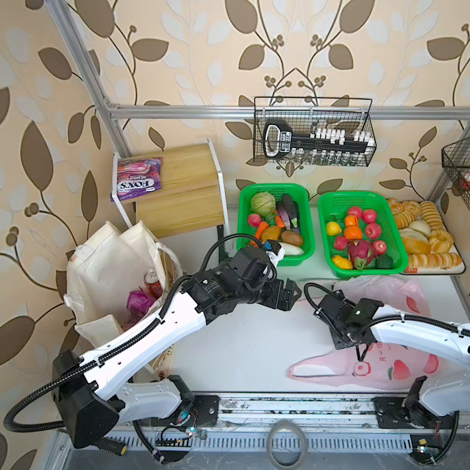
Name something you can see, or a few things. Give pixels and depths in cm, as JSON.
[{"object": "green cabbage", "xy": [263, 202], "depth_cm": 111.7}, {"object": "orange tangerine", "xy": [353, 232], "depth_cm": 106.2}, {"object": "yellow lemon", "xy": [333, 228], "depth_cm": 109.1}, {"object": "red apple", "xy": [373, 231], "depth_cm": 106.9}]
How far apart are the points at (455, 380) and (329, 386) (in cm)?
31.2
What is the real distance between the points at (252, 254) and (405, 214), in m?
0.81
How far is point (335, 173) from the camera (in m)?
1.14
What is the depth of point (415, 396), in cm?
65.2
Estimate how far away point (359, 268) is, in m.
0.90
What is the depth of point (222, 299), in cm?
49.7
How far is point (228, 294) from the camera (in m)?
0.51
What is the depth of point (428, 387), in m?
0.63
